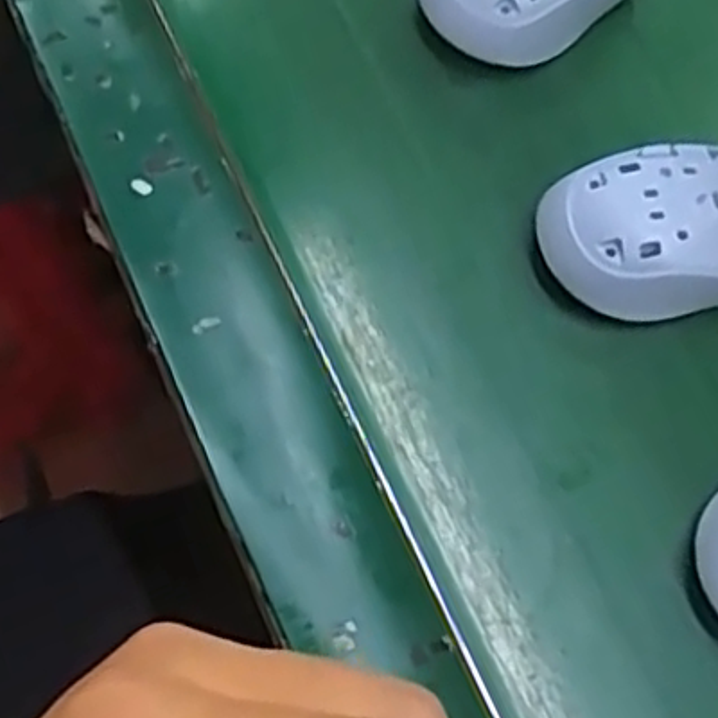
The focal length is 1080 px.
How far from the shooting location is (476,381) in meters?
0.395

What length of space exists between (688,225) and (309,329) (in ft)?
0.456

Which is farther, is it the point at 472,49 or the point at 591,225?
the point at 472,49

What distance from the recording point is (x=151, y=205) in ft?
1.335

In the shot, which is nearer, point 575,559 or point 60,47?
point 575,559

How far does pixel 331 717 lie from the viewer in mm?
187

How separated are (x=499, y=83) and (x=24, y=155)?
13.58 inches

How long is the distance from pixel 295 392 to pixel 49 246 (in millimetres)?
738

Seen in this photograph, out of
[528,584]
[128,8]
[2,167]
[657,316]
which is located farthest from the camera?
[2,167]

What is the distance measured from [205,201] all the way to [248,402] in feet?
0.268

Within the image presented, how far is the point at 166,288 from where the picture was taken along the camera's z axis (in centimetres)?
39.4

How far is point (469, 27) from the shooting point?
42.8 centimetres

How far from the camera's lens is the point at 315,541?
0.362 metres

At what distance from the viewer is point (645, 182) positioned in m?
0.389

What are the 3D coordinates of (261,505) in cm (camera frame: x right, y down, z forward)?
(-3.3, 5.0, 36.6)

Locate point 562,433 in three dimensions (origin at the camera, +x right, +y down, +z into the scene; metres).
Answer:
(0.073, 0.027, 0.387)

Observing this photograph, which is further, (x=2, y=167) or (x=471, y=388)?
(x=2, y=167)

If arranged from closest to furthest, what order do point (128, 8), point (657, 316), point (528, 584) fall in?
point (528, 584)
point (657, 316)
point (128, 8)

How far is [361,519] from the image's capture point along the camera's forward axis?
0.366 m

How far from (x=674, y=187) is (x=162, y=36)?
0.694 feet

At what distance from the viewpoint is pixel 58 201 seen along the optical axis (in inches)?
40.28

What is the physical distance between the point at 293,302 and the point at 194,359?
0.137ft

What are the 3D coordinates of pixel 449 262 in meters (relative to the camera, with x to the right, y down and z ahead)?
(0.035, -0.037, 0.415)
